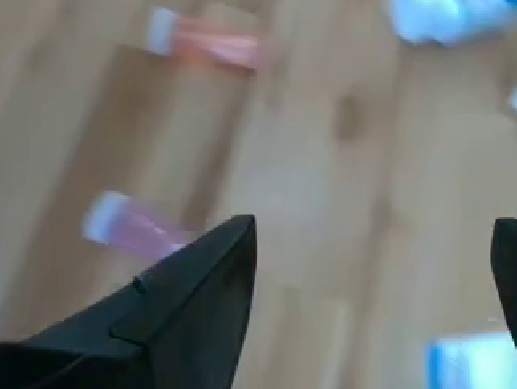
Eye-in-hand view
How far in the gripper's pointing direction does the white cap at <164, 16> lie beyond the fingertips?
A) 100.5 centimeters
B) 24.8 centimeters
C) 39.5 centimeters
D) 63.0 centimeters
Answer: B
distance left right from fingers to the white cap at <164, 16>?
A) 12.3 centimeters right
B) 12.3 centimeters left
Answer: B
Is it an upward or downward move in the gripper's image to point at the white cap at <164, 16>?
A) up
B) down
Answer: A
